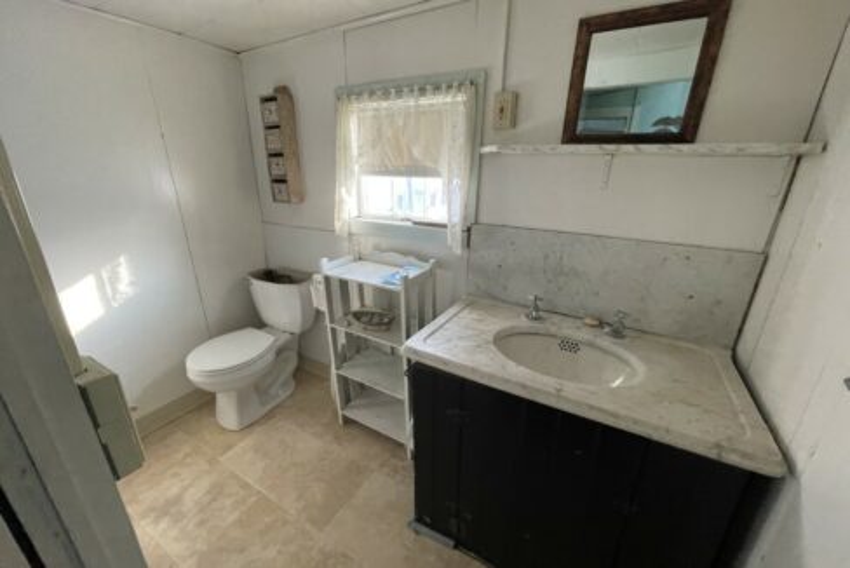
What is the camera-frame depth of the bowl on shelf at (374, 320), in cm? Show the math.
Edges: (348, 315), (393, 322)
Actual size across the view ~ 23.5 cm
Apparent size = sqrt((393 - 348)**2 + (322 - 315)**2) = 46 px
Focal length ~ 350 px
Distance from the camera = focal length * actual size / apparent size = 350 * 23.5 / 46 = 178.8 cm
